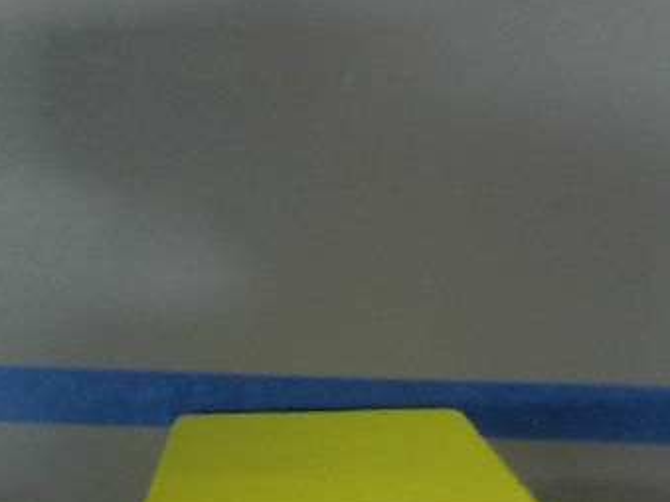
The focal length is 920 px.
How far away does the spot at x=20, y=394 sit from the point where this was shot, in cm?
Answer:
Around 16.0 centimeters.
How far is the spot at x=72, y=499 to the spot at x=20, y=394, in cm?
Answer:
Around 2.1 centimeters.
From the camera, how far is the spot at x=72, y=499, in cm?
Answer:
Around 16.3 centimeters.
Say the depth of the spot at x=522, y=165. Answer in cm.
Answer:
Around 16.2 centimeters.
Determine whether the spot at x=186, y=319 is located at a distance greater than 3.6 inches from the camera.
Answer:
Yep.
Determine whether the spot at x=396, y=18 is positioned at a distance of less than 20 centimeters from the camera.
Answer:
Yep.
